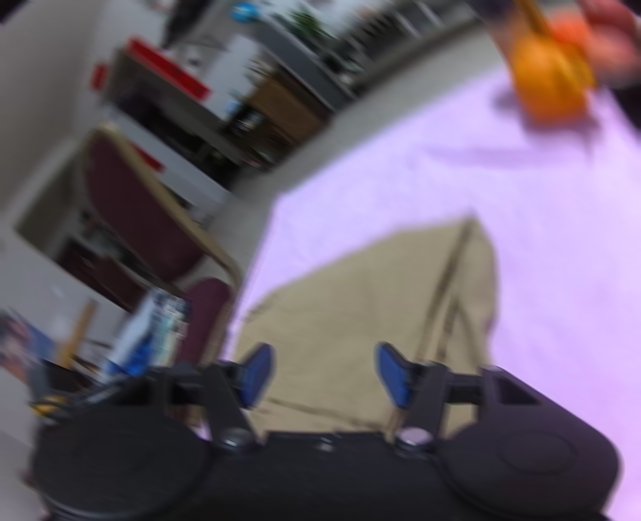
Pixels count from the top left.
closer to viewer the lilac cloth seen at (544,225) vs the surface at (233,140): lilac cloth seen at (544,225)
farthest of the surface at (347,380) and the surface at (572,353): surface at (347,380)
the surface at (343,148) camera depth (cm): 167
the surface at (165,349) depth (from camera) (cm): 52
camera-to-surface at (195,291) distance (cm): 67
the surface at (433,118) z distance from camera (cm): 45
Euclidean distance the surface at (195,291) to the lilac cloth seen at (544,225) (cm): 68
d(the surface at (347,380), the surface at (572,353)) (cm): 18
